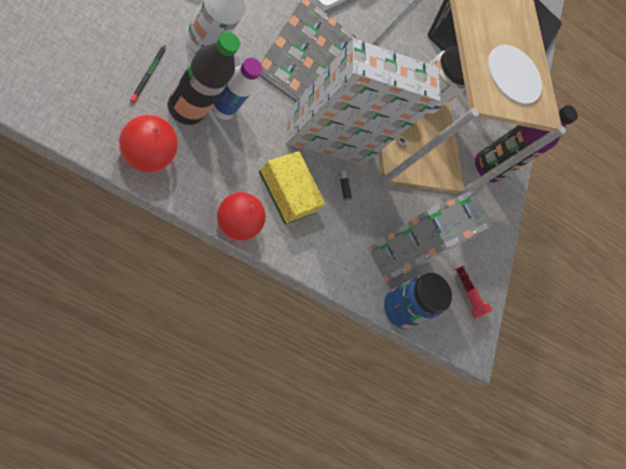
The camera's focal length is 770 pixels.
Give me the range from the camera to the bottle at pixel (218, 12).
(1) 115.1cm
(2) 60.0cm
1
What's the range from the camera to the box at pixel (430, 235)?
(1) 34.4cm
(2) 62.4cm
(3) 18.9cm
(4) 113.2cm
4
is pixel (490, 77) nearer to camera compared to the book at pixel (303, 50)
(1) No
(2) Yes
2
How distant is the bottle at pixel (218, 12) from the sponge at pixel (291, 187)?
(1) 58.7cm
(2) 28.4cm
2
What's the camera depth reading for pixel (507, 139)?
(1) 242.1cm
(2) 136.4cm
(3) 76.9cm
(4) 43.3cm
2
How far is the sponge at pixel (291, 187) from where the picture was taken?
(1) 561.0cm
(2) 257.7cm
(3) 118.4cm
3
How far is pixel (10, 239) beyond pixel (303, 169) as seen from the camera?
(1) 115.6cm
(2) 64.5cm
2
Depth to pixel (315, 139), please.
(1) 218.8cm
(2) 385.9cm
(3) 124.0cm
3
